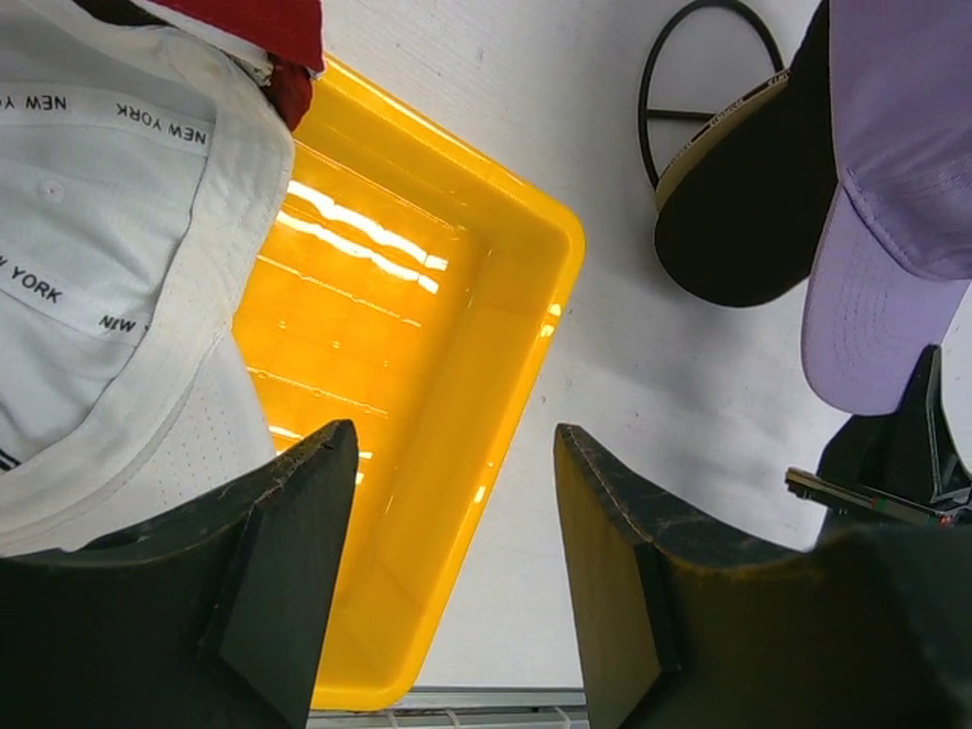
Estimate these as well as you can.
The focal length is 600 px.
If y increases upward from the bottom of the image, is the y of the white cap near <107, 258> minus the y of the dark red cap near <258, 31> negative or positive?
negative
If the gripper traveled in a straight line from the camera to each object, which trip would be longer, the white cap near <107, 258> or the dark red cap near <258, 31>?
the white cap
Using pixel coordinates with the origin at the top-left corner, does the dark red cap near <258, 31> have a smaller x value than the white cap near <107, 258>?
no
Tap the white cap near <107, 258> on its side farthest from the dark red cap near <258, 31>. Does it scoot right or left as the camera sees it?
right
